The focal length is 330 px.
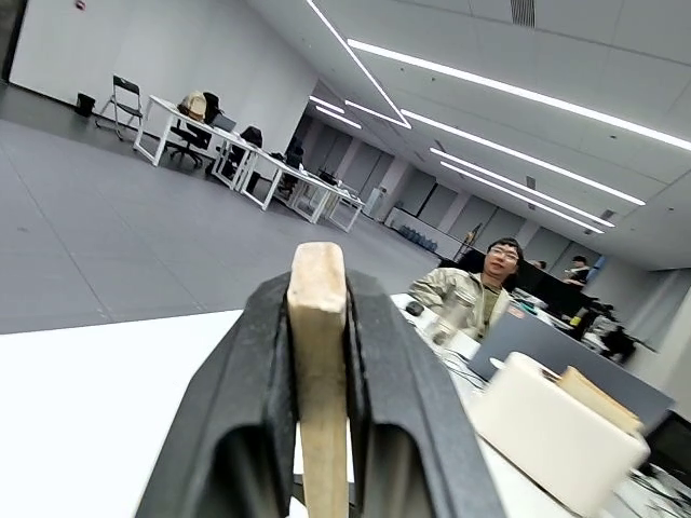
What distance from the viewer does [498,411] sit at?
2.131ft

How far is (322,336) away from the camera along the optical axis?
0.073m

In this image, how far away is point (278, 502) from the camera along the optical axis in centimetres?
6.3

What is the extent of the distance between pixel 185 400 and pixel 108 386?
37.5 centimetres

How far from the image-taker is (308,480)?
0.094 meters

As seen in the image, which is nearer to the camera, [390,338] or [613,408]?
[390,338]

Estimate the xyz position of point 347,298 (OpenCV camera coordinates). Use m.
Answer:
(0.002, 0.007, 0.077)

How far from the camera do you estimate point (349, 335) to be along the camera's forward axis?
70 mm

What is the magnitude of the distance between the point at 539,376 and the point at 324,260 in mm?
696

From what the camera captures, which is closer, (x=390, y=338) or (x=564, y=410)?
(x=390, y=338)

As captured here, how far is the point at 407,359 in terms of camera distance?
0.203 feet

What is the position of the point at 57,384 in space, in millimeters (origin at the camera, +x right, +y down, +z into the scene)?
(-277, 113, 319)

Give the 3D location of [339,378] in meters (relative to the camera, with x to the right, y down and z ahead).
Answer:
(0.000, 0.026, 0.077)

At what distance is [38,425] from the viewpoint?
27.9 centimetres

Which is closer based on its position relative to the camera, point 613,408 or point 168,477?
point 168,477

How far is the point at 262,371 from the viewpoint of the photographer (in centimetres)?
6.0

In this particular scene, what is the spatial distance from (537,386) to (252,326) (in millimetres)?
712

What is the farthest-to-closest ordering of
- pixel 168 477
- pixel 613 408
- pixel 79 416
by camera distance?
pixel 613 408
pixel 79 416
pixel 168 477

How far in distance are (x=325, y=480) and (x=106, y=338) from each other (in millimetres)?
416

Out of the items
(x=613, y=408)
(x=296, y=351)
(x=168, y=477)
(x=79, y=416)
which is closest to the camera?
(x=168, y=477)

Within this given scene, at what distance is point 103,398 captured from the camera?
0.332m

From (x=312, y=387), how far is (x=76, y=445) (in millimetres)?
325
